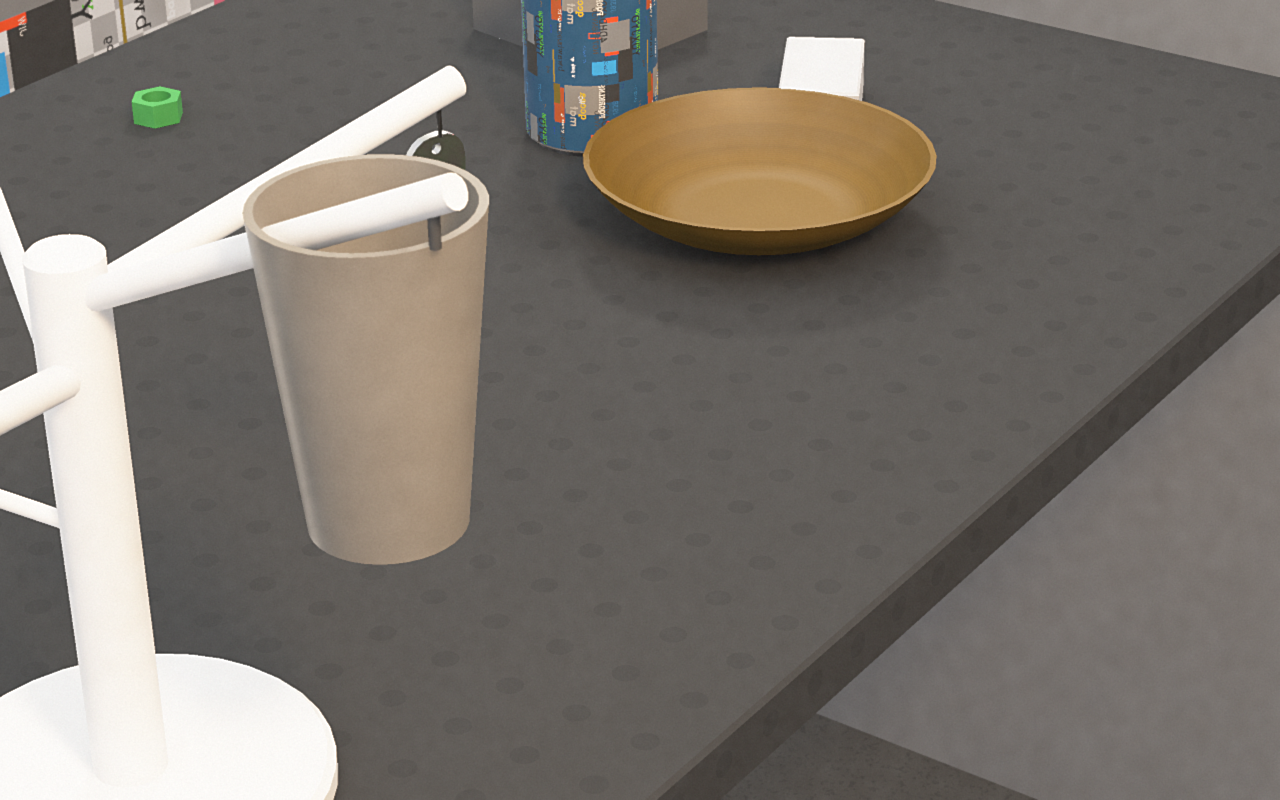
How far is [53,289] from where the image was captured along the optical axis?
34.30 inches

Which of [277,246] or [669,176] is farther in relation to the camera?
[669,176]

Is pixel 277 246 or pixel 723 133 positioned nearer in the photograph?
pixel 277 246

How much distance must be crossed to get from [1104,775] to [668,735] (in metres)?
1.193

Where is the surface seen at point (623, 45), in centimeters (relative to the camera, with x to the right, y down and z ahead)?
(-0.9, -19.1, 145.4)

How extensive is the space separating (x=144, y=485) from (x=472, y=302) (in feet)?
1.329

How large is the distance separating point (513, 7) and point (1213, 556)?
0.713m

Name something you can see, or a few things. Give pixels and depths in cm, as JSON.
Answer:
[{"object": "cup", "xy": [375, 358], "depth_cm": 80.4}, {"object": "nut", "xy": [157, 107], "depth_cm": 152.3}]

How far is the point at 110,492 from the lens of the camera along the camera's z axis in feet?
2.989

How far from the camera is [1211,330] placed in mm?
1321

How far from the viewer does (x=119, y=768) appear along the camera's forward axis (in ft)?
3.162

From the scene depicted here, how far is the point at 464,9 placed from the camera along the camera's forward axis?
1.686 meters

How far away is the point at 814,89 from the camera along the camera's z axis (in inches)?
58.25

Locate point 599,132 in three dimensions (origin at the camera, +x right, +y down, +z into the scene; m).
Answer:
(-0.021, -0.141, 1.423)

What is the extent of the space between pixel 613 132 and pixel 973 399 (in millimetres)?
293

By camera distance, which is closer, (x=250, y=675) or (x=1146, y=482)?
(x=250, y=675)

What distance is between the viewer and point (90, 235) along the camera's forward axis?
1.406 m

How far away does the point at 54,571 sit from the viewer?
1.121m
